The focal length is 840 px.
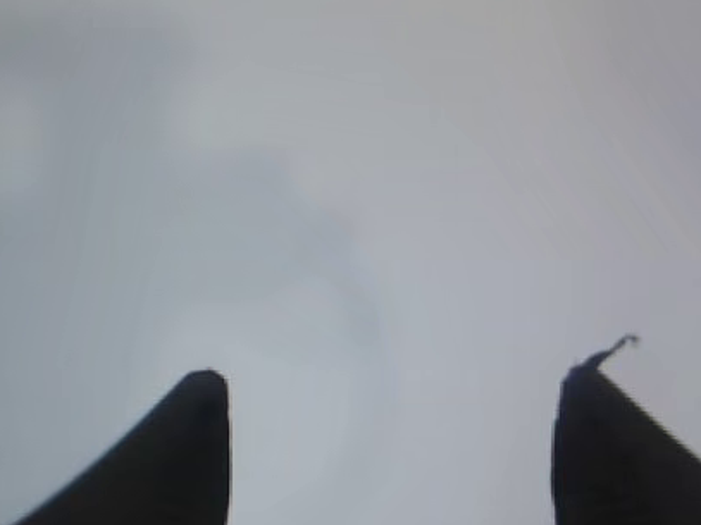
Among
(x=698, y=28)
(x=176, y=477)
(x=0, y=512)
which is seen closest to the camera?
(x=176, y=477)

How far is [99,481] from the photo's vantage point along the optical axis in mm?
90

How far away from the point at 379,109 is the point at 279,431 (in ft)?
0.517

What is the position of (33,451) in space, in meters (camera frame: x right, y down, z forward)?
(-0.149, 0.089, 0.415)

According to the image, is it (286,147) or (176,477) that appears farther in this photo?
(286,147)

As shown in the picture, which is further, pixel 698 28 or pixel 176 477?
pixel 698 28

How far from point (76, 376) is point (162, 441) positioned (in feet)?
1.105

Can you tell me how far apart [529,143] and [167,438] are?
0.318 meters

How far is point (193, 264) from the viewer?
410 mm

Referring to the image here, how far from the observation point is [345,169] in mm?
402

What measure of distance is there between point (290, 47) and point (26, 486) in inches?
9.57

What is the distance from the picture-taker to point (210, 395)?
0.111 meters

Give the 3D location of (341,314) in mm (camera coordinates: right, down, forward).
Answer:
(-4, 24, 396)

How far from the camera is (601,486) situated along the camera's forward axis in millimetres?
99

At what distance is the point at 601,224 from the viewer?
1.250 ft

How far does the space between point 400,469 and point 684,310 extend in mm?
144

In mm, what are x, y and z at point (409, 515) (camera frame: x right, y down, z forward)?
(26, 111, 384)

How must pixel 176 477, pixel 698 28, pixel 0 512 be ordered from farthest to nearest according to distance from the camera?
pixel 0 512
pixel 698 28
pixel 176 477

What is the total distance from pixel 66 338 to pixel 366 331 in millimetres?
145

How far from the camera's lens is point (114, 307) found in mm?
414

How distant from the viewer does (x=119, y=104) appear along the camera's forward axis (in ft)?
1.389

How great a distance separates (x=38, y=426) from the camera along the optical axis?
1.363ft
